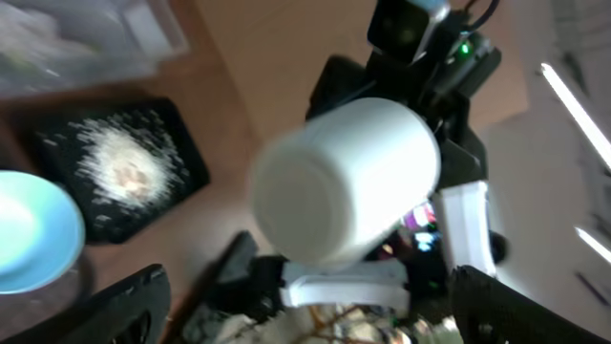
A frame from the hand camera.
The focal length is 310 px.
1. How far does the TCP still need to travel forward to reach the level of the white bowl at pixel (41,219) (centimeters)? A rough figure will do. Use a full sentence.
The gripper's remaining advance to be level with the white bowl at pixel (41,219) is 22 centimeters.
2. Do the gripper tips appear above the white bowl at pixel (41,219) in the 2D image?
No.
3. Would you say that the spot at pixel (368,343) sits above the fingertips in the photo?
No.
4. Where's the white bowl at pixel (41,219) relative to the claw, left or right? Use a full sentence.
To center on the white bowl at pixel (41,219), the arm must translate left.
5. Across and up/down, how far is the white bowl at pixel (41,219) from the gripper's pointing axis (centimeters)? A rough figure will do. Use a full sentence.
The alignment correction needed for the white bowl at pixel (41,219) in the end effector's frame is 31 centimeters left and 13 centimeters down.
